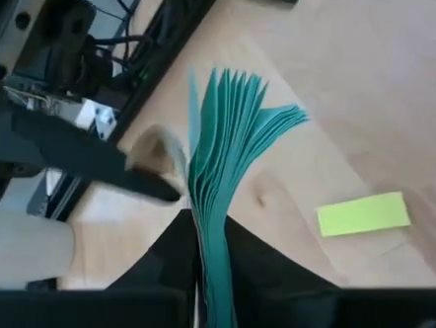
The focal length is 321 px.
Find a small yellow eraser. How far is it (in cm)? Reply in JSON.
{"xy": [362, 214], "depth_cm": 19.3}
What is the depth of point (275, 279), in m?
0.06
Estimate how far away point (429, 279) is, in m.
0.17
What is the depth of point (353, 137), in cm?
20.9
